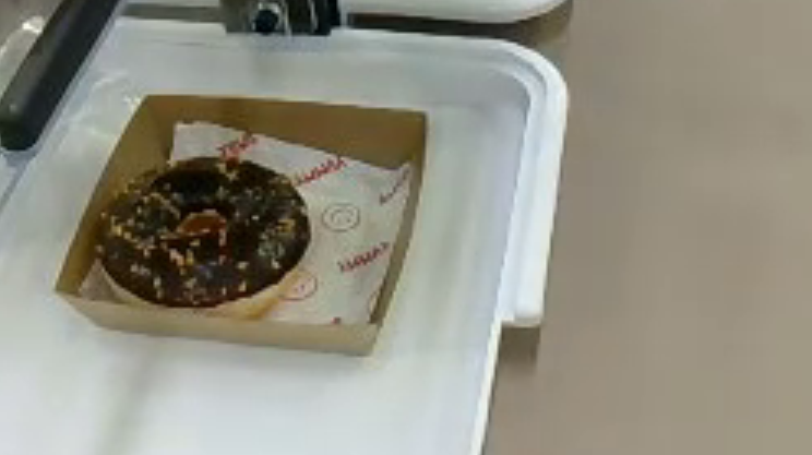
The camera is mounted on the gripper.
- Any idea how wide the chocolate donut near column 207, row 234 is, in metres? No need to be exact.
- Maybe 0.09 m.
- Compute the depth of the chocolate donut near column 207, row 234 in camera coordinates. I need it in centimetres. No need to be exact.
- The depth is 51 cm.
